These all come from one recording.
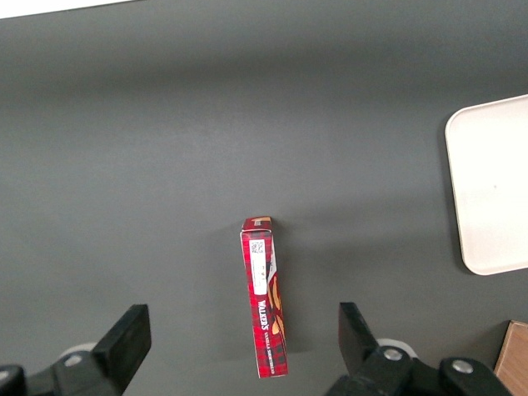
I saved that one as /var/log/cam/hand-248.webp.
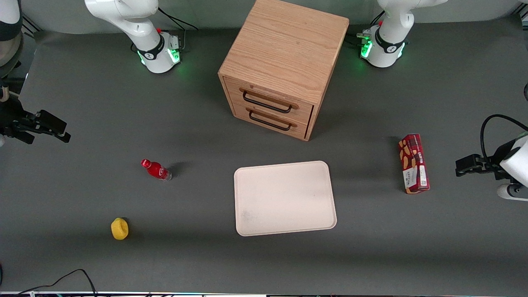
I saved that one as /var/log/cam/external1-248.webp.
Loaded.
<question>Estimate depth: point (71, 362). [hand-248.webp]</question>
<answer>10.1 centimeters</answer>
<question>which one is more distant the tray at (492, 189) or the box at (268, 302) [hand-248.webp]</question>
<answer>the tray</answer>
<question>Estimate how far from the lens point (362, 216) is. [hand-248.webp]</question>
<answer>51.6 centimeters</answer>
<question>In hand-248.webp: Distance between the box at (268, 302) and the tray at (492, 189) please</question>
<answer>39.2 centimeters</answer>
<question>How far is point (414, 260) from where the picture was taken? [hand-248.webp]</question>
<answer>52.2 centimeters</answer>
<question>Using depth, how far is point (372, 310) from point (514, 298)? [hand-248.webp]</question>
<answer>23.2 centimeters</answer>
